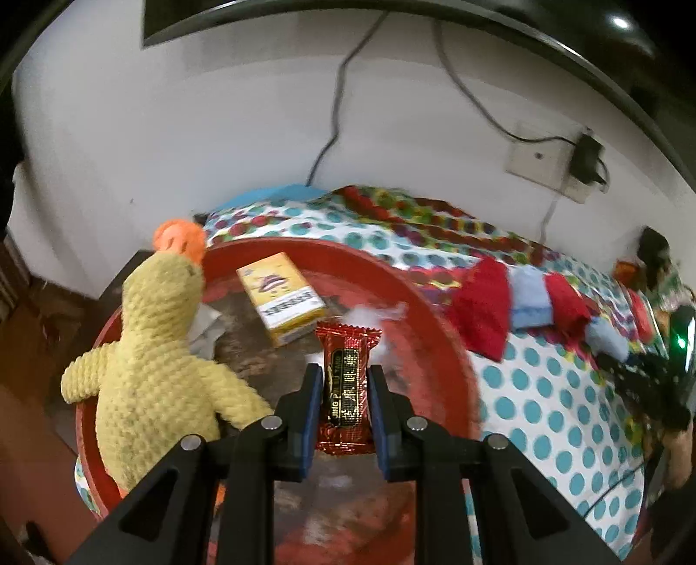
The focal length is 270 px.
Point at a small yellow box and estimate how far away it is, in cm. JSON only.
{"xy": [288, 307], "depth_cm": 21.9}
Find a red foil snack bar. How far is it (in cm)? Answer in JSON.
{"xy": [344, 424], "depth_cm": 9.4}
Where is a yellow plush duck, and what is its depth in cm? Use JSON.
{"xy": [158, 393], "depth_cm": 11.8}
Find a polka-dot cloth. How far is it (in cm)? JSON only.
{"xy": [542, 399], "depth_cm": 19.5}
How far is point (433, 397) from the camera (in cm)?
19.9
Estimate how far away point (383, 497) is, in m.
0.145
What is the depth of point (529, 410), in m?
0.188
